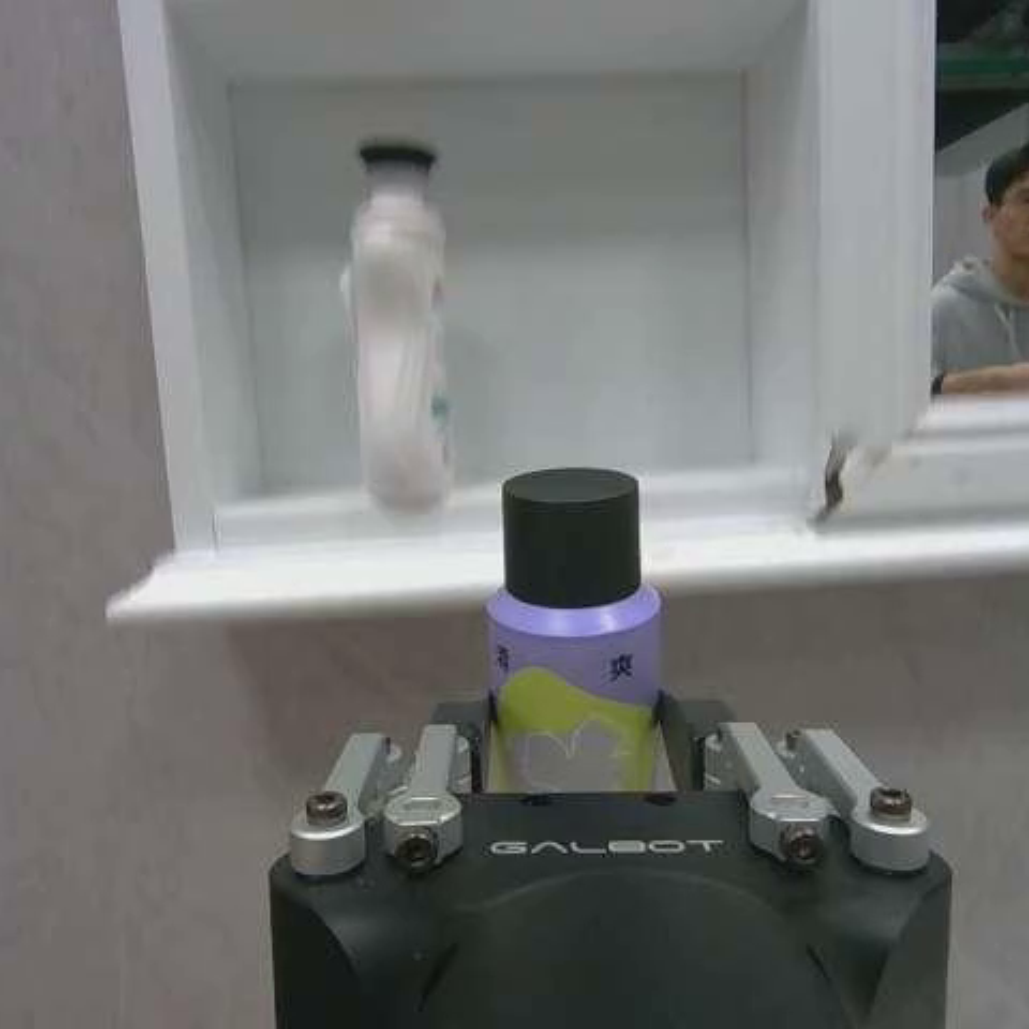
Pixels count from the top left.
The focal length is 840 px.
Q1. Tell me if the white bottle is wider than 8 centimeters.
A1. no

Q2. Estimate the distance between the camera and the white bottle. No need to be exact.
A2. 35 centimeters

